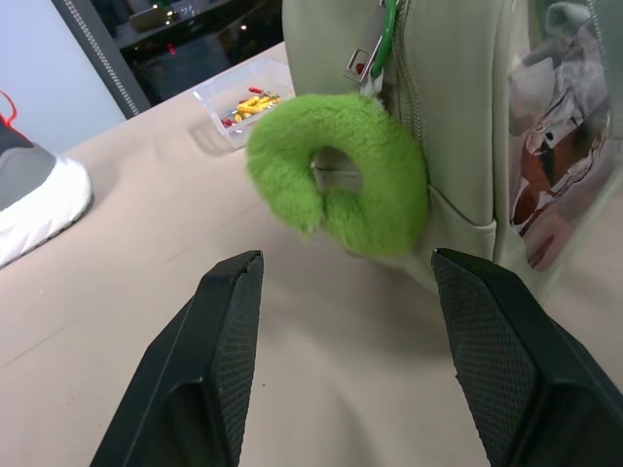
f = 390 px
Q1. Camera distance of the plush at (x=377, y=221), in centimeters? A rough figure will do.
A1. From the viewpoint of this photo, the plush at (x=377, y=221) is 13cm away.

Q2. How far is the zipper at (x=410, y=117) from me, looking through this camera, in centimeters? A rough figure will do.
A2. The estimated depth of the zipper at (x=410, y=117) from the camera is 12cm.

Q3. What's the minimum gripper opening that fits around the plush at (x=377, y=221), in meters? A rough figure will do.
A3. Side to side, the width of the plush at (x=377, y=221) is about 0.06m.

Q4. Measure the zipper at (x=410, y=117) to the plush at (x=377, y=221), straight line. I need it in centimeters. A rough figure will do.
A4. The estimated distance from the plush at (x=377, y=221) to the zipper at (x=410, y=117) is 3cm.

